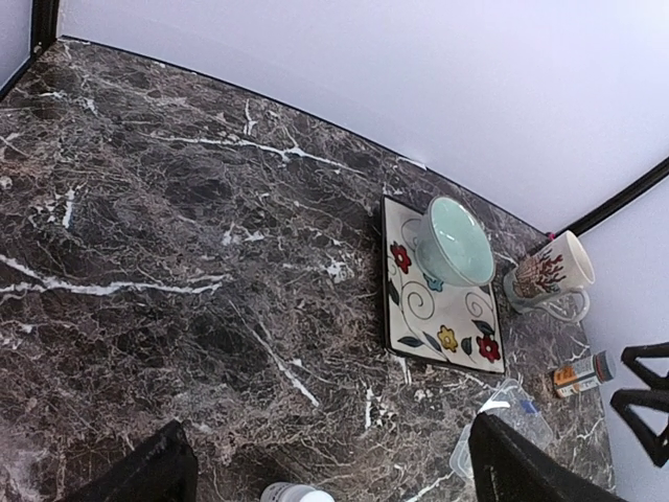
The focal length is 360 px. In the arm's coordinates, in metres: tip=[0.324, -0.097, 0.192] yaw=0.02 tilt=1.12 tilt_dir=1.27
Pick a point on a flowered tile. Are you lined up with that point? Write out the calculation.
Flowered tile: pixel (440, 323)
Going straight down, the gripper lands at: (197, 453)
Error right in the image ≈ 0.257 m
Error up in the image ≈ 0.153 m
Image right, in the arm's axes = (cos(yaw), sin(yaw)) = (cos(0.02), sin(0.02)) = (1.000, 0.020)
Image up, in the arm's axes = (-sin(yaw), cos(yaw)) = (-0.020, 1.000)
Move = error right * image right + error up * image up = 0.257 * (1.000, 0.020) + 0.153 * (-0.020, 1.000) = (0.254, 0.158) m
Target = tip + move = (0.324, -0.097) + (0.254, 0.158) = (0.578, 0.061) m
Distance to move = sqrt(0.254^2 + 0.158^2) = 0.299 m
Lined up (within 0.02 m)? 0.299 >= 0.02, so no
